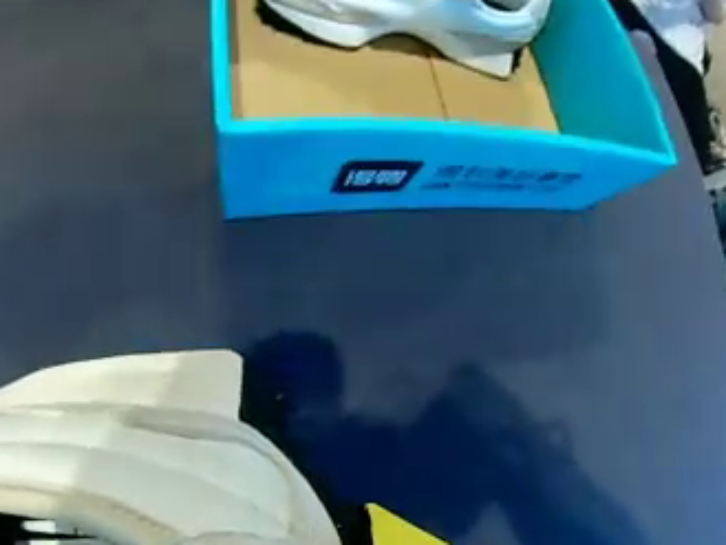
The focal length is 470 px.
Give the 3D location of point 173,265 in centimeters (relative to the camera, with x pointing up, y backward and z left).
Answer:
(0.8, -34.2, 14.7)

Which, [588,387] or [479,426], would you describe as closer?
[479,426]

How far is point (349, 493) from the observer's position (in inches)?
13.28

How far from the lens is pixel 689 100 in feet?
3.425

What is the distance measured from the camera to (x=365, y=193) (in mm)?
352

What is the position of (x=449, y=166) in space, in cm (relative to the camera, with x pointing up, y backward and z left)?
(7.6, -32.1, -6.1)

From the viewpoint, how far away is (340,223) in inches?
15.20

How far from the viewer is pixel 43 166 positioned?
32.9 cm

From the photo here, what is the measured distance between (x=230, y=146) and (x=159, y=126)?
0.546ft

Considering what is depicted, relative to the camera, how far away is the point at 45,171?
0.328 metres

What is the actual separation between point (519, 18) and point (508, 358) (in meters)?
0.325

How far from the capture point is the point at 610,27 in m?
0.377

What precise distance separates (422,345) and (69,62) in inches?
16.90

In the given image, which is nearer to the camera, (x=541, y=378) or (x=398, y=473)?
(x=398, y=473)

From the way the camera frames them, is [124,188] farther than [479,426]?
No

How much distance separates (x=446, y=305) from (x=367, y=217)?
0.332 feet

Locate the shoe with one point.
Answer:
[73, 535]

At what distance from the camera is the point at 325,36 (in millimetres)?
404
